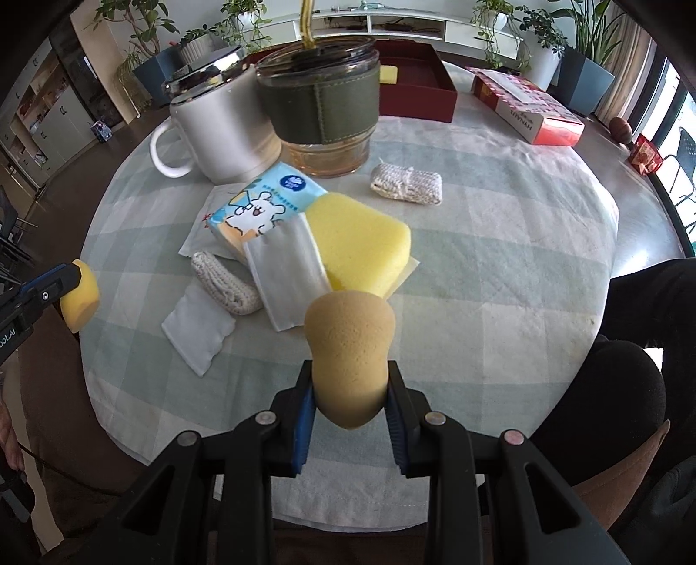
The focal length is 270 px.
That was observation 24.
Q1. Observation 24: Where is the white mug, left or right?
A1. left

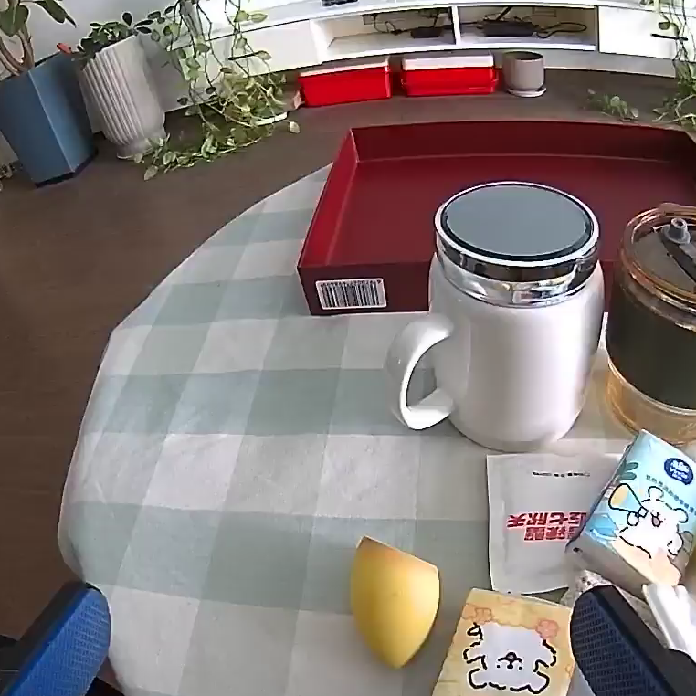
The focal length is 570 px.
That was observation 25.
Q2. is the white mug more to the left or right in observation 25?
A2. right

